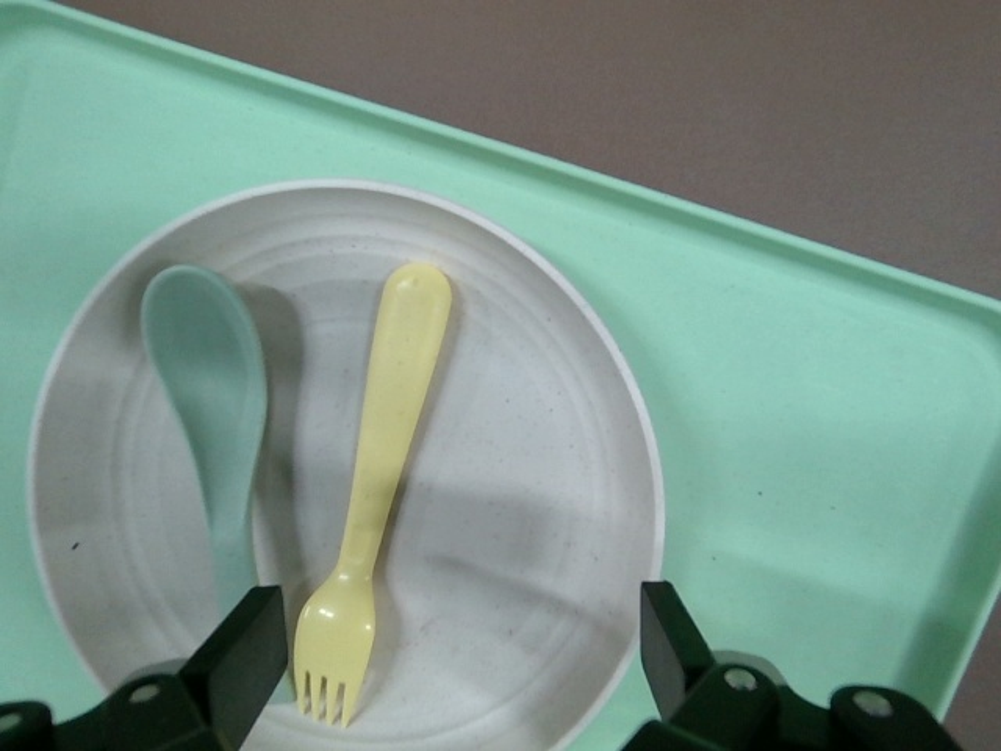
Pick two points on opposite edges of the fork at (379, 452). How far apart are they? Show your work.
Actual span ≈ 15.5 cm
Edge pixels: (314, 717), (427, 264)
Span in pixels = √((427 - 314)² + (717 - 264)²) = 467 px
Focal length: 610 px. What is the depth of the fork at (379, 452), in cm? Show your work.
Depth = focal length × actual span / span in pixels = 610 × 15.5 / 467 = 20.2 cm
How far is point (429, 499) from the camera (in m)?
0.198
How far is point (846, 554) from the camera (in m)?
0.188
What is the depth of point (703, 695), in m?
0.102
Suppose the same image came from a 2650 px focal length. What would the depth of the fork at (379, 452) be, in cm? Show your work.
Depth = focal length × actual span / span in pixels = 2650 × 15.5 / 467 = 88.0 cm
